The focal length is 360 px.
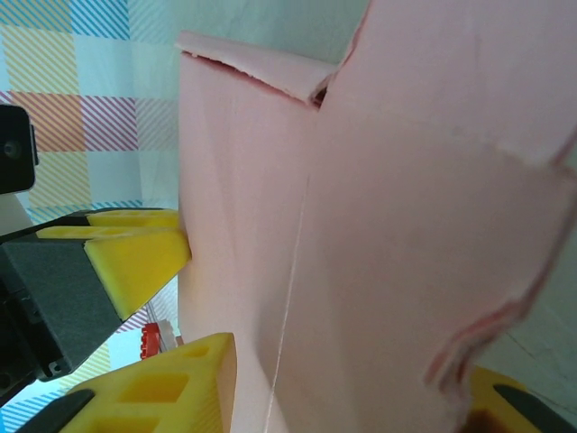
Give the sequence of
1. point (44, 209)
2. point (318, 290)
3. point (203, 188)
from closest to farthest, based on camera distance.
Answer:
1. point (318, 290)
2. point (203, 188)
3. point (44, 209)

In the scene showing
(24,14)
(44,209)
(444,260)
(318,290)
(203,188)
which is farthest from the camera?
(44,209)

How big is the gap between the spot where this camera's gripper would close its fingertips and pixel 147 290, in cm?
7.9

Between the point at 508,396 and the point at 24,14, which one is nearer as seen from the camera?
the point at 508,396

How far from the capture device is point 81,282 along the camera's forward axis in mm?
139

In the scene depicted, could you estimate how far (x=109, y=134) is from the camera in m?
0.586

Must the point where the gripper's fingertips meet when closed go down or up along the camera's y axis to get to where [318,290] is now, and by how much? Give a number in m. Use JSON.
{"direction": "up", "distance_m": 0.021}

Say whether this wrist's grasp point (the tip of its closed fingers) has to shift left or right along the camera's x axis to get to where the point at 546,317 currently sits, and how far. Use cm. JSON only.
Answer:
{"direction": "right", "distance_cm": 5.0}

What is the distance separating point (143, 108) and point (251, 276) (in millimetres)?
440

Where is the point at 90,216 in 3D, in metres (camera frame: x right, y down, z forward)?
(-0.103, 0.000, 0.187)

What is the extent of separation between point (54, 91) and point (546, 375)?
0.653m

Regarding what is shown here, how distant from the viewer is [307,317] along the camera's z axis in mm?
74

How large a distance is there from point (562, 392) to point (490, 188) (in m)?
0.051

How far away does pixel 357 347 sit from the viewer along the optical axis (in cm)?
6.2

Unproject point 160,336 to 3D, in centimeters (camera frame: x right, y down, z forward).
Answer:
(-19.5, 18.7, 55.8)

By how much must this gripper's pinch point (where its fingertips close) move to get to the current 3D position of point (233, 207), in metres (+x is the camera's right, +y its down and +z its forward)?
(-0.016, -0.038, 0.011)

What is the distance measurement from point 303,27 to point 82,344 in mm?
153

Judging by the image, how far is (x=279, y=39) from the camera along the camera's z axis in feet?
0.479

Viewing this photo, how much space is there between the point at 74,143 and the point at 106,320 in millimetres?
523

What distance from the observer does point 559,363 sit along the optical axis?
0.222 feet

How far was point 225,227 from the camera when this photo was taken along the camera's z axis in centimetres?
11.1

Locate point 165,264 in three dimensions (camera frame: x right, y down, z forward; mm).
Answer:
(-51, 20, 151)

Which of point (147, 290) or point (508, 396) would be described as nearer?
point (508, 396)

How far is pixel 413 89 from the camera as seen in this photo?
0.052 metres

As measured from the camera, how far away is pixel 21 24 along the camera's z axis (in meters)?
0.497

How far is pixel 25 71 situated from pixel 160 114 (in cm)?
29.5

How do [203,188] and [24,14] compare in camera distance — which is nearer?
[203,188]
